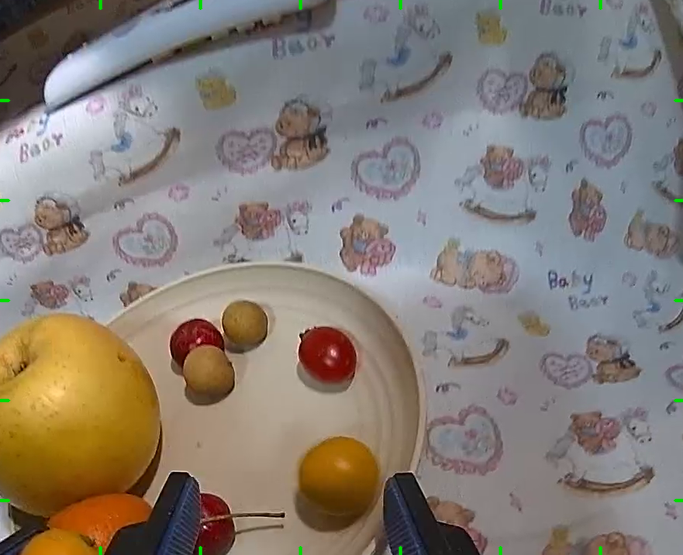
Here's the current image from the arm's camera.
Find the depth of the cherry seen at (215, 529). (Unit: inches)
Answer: 5.8 inches
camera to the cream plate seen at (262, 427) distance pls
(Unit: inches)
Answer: 7.7 inches
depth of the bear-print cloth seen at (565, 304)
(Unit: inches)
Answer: 9.9 inches
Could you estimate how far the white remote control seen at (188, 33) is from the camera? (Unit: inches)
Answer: 6.9 inches
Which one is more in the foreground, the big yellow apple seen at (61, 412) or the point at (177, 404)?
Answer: the big yellow apple seen at (61, 412)
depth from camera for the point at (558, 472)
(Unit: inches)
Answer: 6.5 inches
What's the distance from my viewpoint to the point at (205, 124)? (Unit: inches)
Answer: 8.1 inches
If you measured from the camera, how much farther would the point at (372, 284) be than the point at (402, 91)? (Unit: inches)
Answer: 1.7 inches
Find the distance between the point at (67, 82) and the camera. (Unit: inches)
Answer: 7.3 inches
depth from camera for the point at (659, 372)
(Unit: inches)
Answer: 7.7 inches
